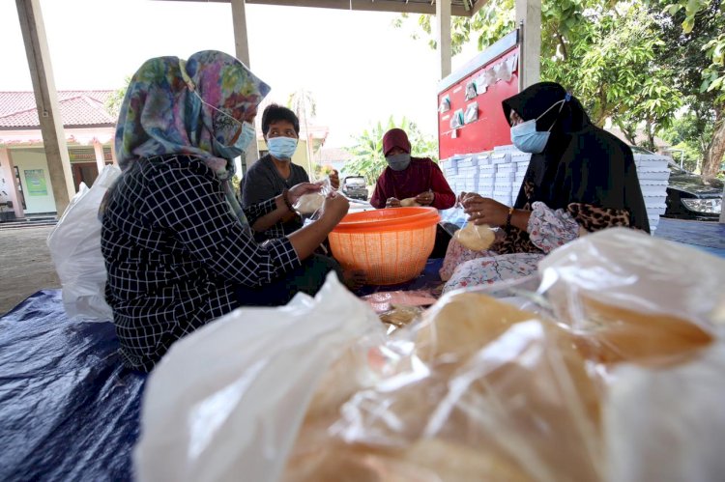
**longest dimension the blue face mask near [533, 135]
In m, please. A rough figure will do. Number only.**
0.23

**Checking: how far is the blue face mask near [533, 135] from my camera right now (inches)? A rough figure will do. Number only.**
56

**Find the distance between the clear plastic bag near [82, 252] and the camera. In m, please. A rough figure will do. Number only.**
1.59

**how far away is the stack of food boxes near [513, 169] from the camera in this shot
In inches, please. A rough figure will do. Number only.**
104

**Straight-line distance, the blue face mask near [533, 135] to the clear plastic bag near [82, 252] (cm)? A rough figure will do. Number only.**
154

